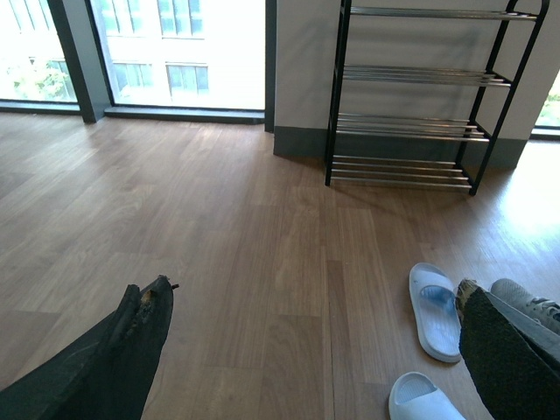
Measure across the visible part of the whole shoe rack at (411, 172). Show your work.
Real size ≈ 52.4 cm
Edge pixels: (333, 85), (513, 97)
Size in pixels = sqrt((513 - 333)^2 + (97 - 85)^2) = 180 px
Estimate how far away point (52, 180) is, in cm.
119.0
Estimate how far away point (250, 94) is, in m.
1.784
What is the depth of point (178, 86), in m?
1.805
